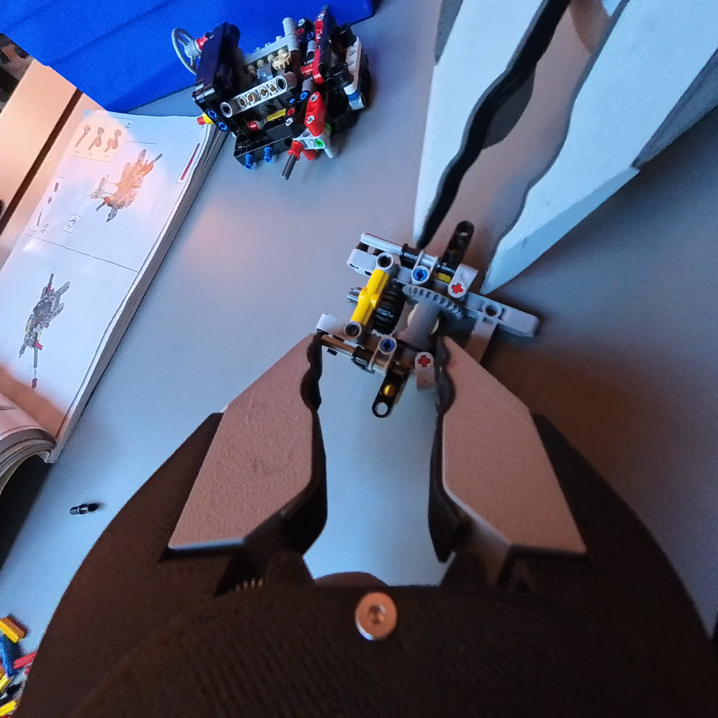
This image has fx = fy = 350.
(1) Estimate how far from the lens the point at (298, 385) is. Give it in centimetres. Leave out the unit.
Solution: 10.3
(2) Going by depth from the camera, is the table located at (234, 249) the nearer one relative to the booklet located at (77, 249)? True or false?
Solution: True.
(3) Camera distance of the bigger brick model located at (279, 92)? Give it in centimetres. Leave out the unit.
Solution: 21.2
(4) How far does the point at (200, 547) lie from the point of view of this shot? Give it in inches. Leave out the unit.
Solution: 2.5
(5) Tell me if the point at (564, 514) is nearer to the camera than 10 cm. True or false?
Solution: True.
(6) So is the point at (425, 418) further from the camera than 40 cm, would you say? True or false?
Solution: False.
